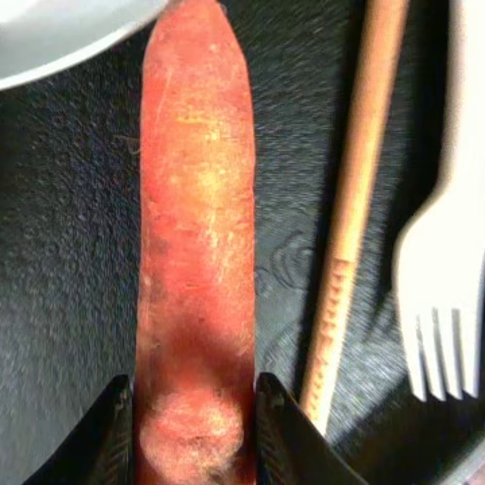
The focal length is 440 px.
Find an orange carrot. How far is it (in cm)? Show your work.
Position in the image: (196, 294)
Opposite edges: (142, 242), (252, 242)
Size in pixels = 252 - 142 = 110 px
Real size ~ 2.2 cm
Depth = focal length * real size / size in pixels = 440 * 2.2 / 110 = 8.8 cm
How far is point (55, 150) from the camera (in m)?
0.11
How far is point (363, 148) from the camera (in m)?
0.11
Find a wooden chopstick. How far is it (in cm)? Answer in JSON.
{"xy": [328, 349], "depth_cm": 12.6}
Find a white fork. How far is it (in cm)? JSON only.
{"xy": [445, 240], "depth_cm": 12.1}
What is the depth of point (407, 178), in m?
0.12
